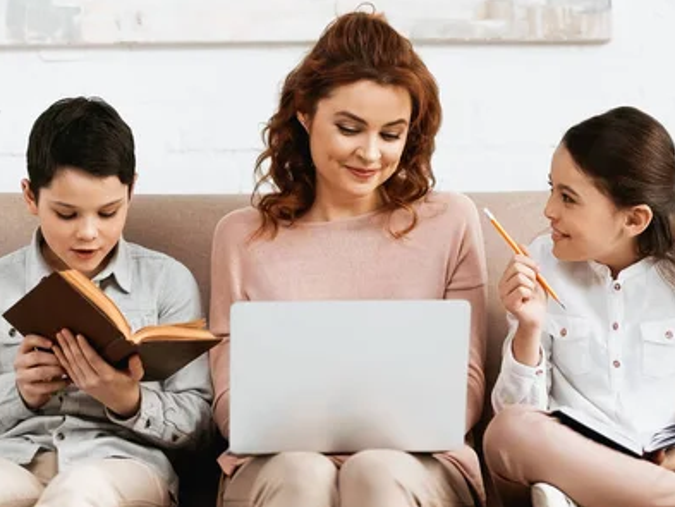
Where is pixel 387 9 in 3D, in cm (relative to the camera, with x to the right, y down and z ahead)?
(10, -51, 285)

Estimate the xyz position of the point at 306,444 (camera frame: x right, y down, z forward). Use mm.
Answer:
(-46, 282, 2013)

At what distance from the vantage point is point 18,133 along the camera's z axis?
9.43 ft

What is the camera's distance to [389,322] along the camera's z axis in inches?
75.2

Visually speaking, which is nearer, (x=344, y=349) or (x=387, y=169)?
(x=344, y=349)

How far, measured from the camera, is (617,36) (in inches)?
114

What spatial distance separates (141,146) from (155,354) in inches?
35.7

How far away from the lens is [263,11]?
2847 millimetres

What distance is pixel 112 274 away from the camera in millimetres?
2412

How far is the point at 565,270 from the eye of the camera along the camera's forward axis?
240cm

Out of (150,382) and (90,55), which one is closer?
(150,382)

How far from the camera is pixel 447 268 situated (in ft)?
7.83

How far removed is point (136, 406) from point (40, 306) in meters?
0.28

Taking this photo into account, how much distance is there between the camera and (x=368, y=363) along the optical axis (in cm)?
192

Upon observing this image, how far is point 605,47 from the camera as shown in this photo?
114 inches

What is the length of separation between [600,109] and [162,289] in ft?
3.49

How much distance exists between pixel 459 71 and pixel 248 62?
45 centimetres

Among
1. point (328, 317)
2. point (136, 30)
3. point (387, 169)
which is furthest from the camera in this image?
point (136, 30)

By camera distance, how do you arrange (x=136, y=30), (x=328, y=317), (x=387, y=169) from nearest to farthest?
(x=328, y=317), (x=387, y=169), (x=136, y=30)

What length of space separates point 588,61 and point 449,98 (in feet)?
1.02

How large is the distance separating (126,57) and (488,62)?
764mm

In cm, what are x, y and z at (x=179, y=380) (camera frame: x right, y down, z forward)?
(-27, 22, 235)

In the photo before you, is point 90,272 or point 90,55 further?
point 90,55
